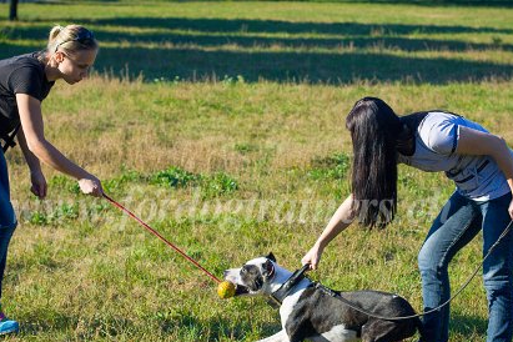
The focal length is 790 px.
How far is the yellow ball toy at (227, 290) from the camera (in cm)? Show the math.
Edge pixels: (217, 289), (235, 289)
True size ≈ 13.5 cm
Size in pixels = 235 − 217 = 18 px
Depth = focal length × true size / size in pixels = 790 × 13.5 / 18 = 592.5 cm
